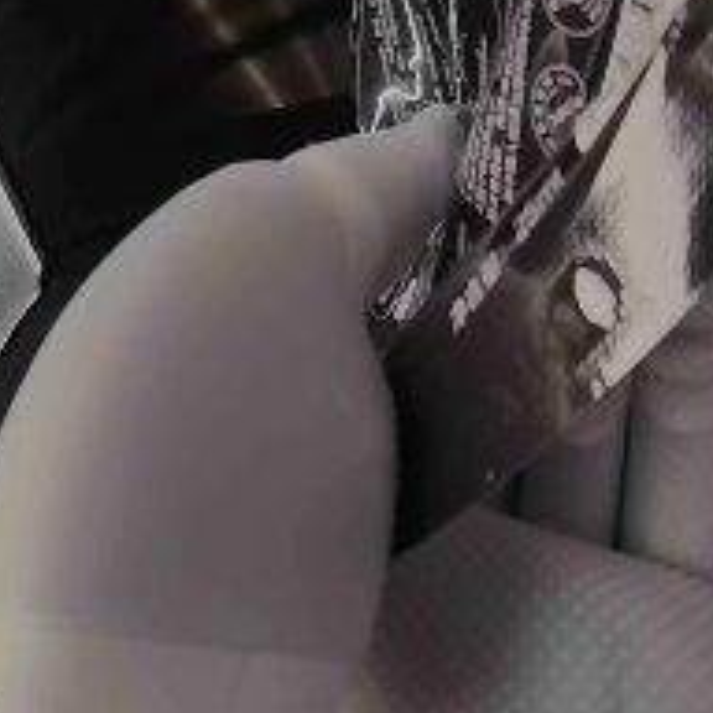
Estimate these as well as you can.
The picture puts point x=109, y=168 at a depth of 129.5 centimeters.
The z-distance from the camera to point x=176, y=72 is 115.0 centimeters.
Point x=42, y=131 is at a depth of 121.2 centimeters.
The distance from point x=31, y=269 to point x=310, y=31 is 106.2 centimeters.
